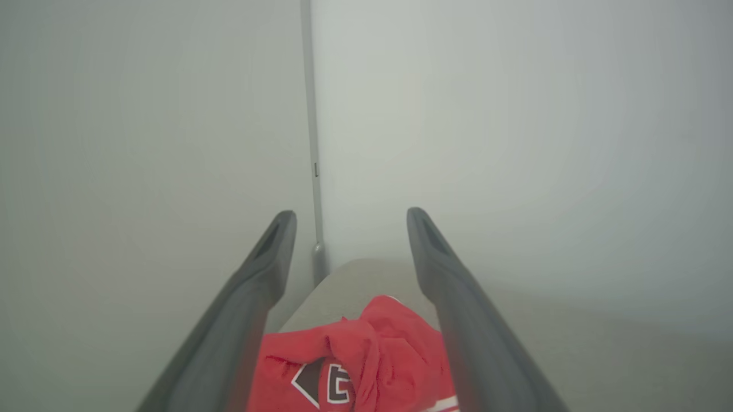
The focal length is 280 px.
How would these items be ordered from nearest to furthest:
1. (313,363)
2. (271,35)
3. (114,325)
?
(313,363) → (114,325) → (271,35)

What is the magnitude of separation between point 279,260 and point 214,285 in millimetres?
460

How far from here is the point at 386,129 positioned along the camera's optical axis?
60.7 centimetres

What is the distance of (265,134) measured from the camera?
52.1 centimetres

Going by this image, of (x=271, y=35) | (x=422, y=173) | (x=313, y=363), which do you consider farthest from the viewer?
(x=422, y=173)

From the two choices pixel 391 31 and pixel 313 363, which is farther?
pixel 391 31

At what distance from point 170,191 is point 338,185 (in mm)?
394

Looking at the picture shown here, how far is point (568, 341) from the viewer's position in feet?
1.14

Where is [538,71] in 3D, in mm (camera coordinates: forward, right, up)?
(463, 292, 212)

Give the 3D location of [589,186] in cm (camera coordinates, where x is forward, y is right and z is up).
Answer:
(48.7, 39.8, 1.9)

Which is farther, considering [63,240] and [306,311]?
[306,311]

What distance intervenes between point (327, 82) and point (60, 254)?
52.4 centimetres

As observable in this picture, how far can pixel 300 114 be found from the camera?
60.7 centimetres

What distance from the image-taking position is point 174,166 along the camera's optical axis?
0.37 metres

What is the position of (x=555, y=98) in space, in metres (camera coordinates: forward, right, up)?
(0.465, 0.321, 0.168)

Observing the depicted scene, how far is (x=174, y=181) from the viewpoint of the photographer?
0.37 m

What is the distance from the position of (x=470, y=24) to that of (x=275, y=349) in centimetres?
55.8

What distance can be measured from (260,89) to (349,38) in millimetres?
217

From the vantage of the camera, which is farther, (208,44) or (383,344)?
(208,44)

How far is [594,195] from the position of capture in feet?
1.60

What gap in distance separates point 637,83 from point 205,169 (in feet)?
2.20

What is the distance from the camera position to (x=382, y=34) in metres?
0.54

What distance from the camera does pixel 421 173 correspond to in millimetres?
610
